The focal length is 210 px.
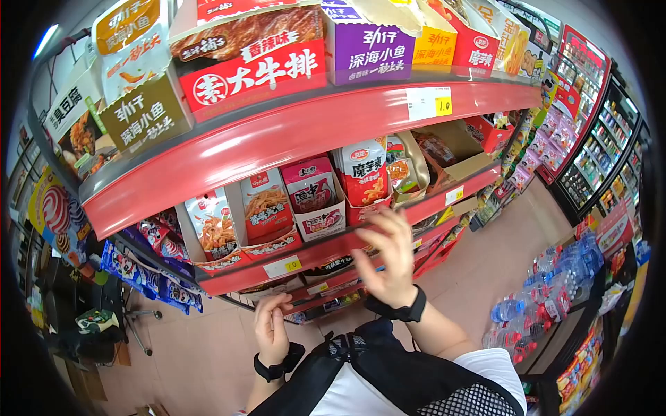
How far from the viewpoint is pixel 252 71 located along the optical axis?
113mm

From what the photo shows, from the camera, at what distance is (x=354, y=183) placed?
0.297m

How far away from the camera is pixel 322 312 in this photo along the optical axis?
3.645 ft

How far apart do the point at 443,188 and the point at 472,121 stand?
16.4cm

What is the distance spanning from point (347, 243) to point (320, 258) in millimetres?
52

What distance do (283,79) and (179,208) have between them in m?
0.273

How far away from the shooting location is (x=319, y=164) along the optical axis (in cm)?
30.5

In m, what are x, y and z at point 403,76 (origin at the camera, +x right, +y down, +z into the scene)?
(0.060, -0.098, 0.153)

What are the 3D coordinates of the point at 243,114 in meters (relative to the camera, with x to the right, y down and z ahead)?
(-0.062, -0.056, 0.135)

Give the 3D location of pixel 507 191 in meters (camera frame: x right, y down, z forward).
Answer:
(1.210, -0.015, 1.105)

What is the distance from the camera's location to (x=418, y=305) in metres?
0.256

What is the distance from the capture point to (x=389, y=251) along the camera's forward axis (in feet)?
0.763

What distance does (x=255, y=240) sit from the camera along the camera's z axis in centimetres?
32.8

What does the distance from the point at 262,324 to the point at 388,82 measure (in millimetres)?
336

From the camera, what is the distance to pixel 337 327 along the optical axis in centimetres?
118.1

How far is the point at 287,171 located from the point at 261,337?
0.828ft

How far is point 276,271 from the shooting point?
332 millimetres
